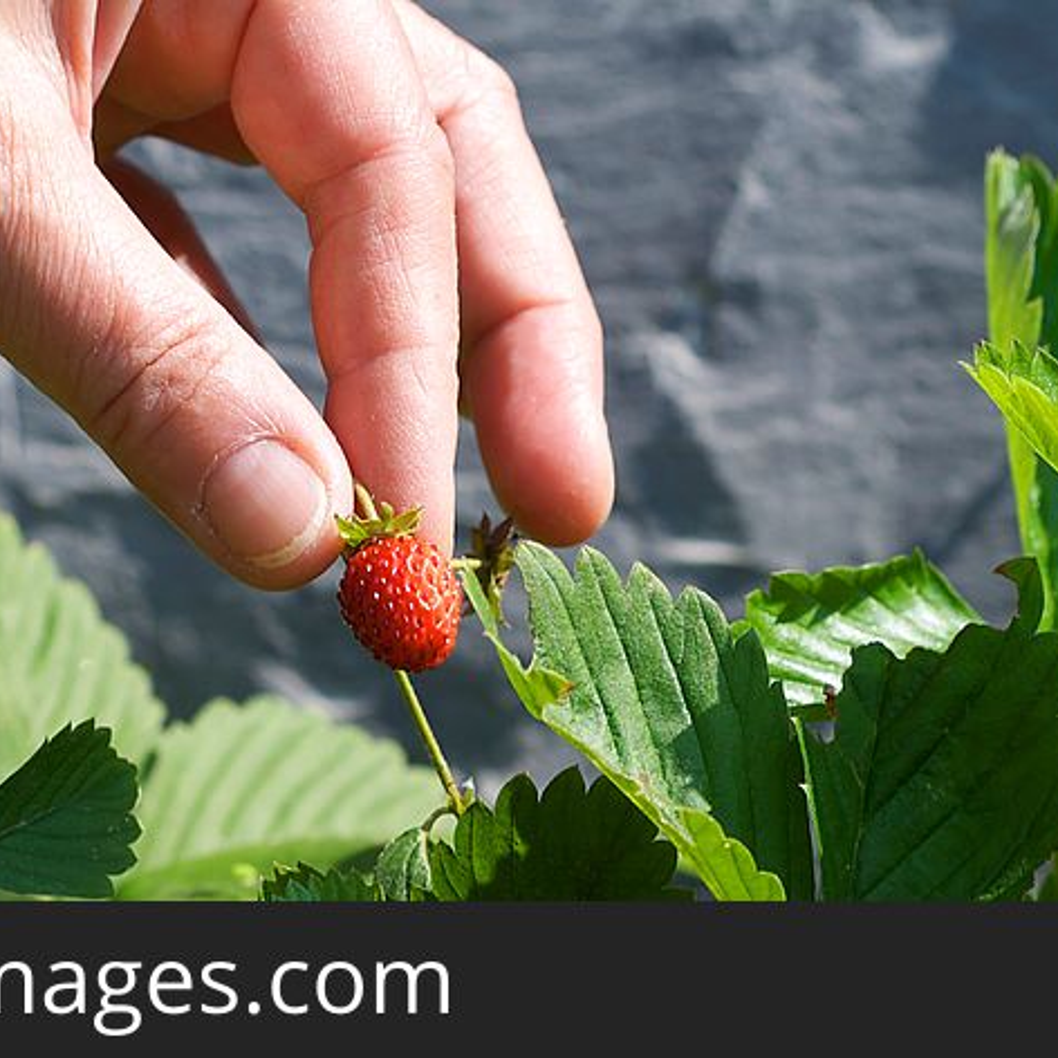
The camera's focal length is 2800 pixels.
Q: Where along the depth axis is the red strawberry at (397,590), counting from the camera in inches? Just the number.
A: 13.7
Q: Could you estimate how far the strawberry stem at (431,743) is from the camera in inches? Just the number.
A: 12.1
Q: What is the real-world size of the red strawberry at (397,590) at its longest in inches? Just the number.
A: 0.9
Q: In the real world, how wide is the red strawberry at (397,590) in inches? Just the number.
A: 0.6
